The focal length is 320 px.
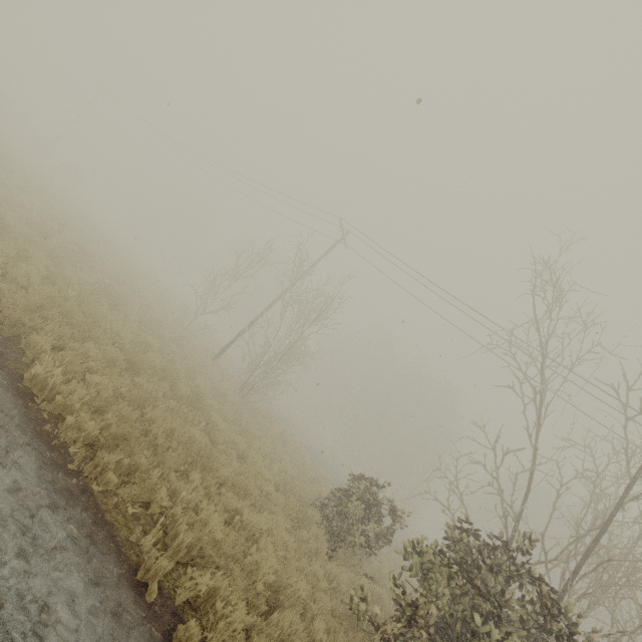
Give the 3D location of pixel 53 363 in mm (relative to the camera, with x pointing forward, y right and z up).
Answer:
(5168, -4304, -686)

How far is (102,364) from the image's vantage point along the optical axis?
21.7 ft

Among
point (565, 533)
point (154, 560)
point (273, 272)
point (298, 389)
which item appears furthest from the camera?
point (273, 272)

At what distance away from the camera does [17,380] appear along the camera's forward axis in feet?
16.0

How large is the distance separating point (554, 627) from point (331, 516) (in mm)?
6129

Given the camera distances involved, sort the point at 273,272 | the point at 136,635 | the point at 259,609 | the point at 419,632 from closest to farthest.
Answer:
1. the point at 136,635
2. the point at 259,609
3. the point at 419,632
4. the point at 273,272

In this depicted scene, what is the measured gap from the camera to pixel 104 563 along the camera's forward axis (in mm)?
3656

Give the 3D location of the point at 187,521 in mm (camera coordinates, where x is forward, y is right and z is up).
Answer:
(4832, -2016, -3012)

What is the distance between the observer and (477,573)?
5930 millimetres

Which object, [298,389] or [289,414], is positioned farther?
[298,389]

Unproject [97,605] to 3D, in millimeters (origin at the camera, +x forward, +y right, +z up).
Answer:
(3248, -2258, -2878)

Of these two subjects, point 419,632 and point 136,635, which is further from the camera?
point 419,632

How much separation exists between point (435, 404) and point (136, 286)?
34.6 m

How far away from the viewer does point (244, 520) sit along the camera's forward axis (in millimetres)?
6477

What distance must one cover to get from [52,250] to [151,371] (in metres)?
4.91

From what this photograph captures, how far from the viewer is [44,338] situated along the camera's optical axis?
5887 mm

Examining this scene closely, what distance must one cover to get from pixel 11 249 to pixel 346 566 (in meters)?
11.5

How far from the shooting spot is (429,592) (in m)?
5.55

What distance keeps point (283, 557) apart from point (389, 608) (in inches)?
173

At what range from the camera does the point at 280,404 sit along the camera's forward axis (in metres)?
34.3

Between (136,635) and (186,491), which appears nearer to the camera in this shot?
(136,635)
